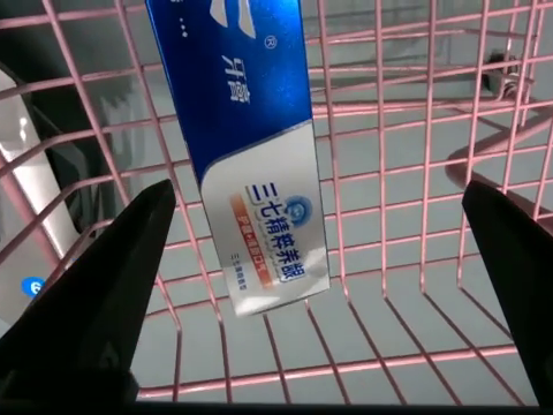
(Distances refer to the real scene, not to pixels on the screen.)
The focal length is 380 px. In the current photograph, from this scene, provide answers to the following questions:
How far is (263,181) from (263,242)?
2.3 centimetres

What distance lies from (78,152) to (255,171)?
0.590 metres

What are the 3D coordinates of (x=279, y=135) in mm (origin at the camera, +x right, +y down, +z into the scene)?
(1, -22, 114)

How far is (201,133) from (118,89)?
2.428 feet

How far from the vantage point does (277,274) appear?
140 millimetres

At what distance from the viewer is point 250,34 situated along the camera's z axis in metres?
0.099

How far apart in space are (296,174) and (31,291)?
0.748m

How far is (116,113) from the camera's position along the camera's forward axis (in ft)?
2.543

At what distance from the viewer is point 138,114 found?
2.559 feet

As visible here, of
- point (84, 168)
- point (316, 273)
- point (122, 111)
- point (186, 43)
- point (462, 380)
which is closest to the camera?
point (186, 43)

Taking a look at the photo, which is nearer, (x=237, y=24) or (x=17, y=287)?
(x=237, y=24)

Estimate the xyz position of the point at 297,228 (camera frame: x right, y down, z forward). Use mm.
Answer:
(7, 8, 132)

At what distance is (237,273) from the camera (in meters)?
0.135

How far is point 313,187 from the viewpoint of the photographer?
0.126 metres

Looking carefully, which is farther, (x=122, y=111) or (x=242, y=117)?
(x=122, y=111)

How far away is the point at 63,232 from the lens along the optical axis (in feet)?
2.108

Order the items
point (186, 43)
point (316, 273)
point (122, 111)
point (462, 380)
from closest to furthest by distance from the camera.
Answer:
point (186, 43)
point (316, 273)
point (122, 111)
point (462, 380)

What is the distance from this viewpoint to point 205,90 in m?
0.103

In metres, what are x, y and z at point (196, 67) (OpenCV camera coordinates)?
(-0.021, -0.037, 0.099)

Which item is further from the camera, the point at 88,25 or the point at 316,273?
the point at 88,25

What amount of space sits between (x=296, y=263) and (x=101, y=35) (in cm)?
73.7

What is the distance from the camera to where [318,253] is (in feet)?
0.462

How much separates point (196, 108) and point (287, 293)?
7.7 centimetres
